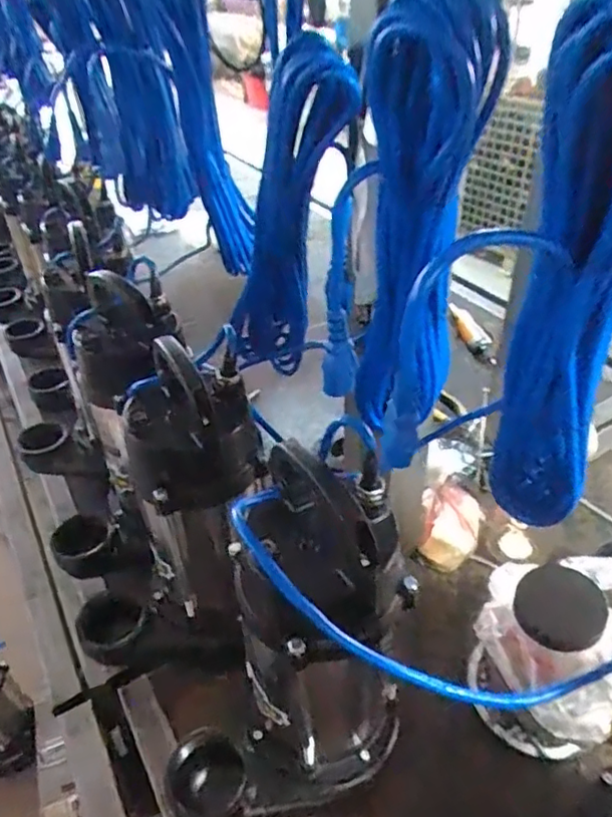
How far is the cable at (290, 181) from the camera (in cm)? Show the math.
Edge pixels: (322, 36), (247, 360)
Actual span ~ 32.3 cm
Span in the image = sqrt((322 - 247)**2 + (360 - 36)**2) = 333 px
Focal length ~ 600 px
Depth = focal length * actual span / span in the image = 600 * 32.3 / 333 = 58.2 cm
